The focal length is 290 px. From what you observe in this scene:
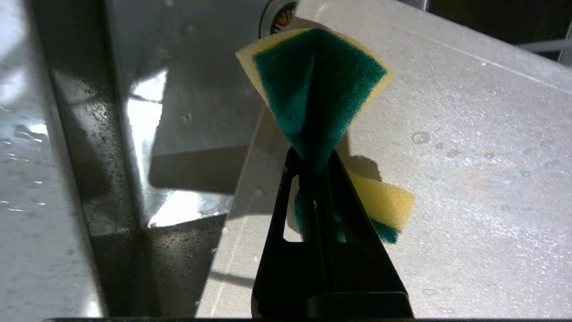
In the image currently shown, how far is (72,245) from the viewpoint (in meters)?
0.17

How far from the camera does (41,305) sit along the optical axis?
0.550 ft

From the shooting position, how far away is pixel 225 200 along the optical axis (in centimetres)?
43.5

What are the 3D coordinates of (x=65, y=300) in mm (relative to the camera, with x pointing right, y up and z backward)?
(-133, -82, -174)

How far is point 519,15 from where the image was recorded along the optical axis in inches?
15.18

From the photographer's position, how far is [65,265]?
170 mm

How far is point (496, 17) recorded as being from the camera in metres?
0.41

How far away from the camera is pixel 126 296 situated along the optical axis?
0.28 meters

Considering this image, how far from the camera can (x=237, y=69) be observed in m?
0.39

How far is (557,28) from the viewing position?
363 mm
